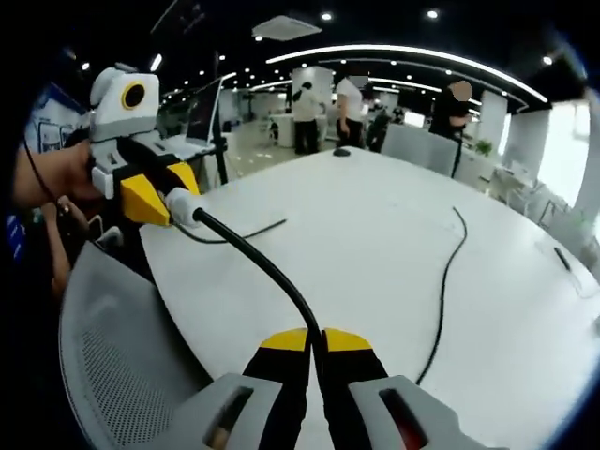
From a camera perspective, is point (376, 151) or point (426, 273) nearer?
point (426, 273)

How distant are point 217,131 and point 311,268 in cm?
64.9

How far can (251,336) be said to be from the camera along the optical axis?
237mm

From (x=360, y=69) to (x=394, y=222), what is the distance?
5926 mm

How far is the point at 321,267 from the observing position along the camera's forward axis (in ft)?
1.133

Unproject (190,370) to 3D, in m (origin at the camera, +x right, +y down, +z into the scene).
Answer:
(-0.162, 0.189, 0.186)

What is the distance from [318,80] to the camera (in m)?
4.207

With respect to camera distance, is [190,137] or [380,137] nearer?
[190,137]

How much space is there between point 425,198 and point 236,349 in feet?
2.249

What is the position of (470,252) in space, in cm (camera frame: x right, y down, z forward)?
(40.0, 4.9, 37.2)

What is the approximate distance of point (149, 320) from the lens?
0.215 m

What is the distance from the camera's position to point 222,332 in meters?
0.236

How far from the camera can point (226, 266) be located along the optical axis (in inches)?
13.41

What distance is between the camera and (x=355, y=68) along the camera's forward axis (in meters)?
4.049

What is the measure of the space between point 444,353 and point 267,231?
411 millimetres

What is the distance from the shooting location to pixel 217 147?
66.7cm

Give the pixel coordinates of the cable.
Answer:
(273, 276)

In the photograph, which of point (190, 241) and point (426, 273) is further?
point (190, 241)
